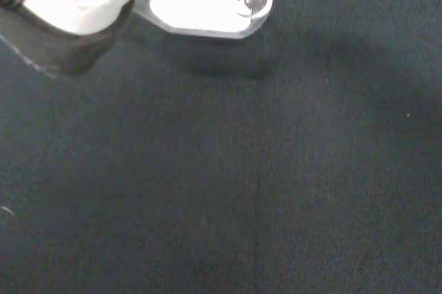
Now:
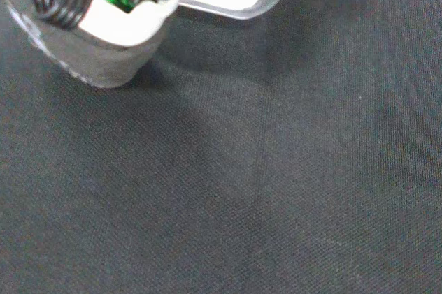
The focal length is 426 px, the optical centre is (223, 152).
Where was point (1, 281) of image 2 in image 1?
[113, 213]
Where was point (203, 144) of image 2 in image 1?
[223, 123]
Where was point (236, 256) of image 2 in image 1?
[250, 189]
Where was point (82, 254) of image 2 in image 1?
[157, 195]
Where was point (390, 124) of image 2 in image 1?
[350, 95]
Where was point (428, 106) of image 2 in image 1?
[377, 79]
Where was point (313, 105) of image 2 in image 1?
[295, 88]
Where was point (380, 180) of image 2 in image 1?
[343, 133]
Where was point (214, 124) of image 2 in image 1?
[229, 109]
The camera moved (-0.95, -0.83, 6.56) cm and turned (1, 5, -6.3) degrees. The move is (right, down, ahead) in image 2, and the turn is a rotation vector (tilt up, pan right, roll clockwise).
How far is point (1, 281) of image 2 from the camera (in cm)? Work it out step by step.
In image 1: (113, 213)
Lens distortion: small
Corrected for the turn = (113, 213) rotated by (-1, -5, 6.3) degrees = (65, 207)
Disparity in y = 207 - 281 = -74 px
Pixels from centre = 207 - 152 = 55 px
Depth = (focal length * move down - pixels from centre * move ahead) / disparity = (426 * (-0.83) - 55 * 6.56) / (-74) = (-353.58 - 360.8) / (-74) = -714.38 / (-74) = 9.7 cm
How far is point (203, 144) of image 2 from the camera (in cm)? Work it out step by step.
In image 1: (223, 123)
Lens distortion: small
Corrected for the turn = (223, 123) rotated by (-1, -5, 6.3) degrees = (189, 128)
Disparity in y = 128 - 144 = -16 px
Pixels from centre = 128 - 152 = -24 px
Depth = (focal length * move down - pixels from centre * move ahead) / disparity = (426 * (-0.83) - (-24) * 6.56) / (-16) = (-353.58 - (-157.44)) / (-16) = -196.14 / (-16) = 12.3 cm
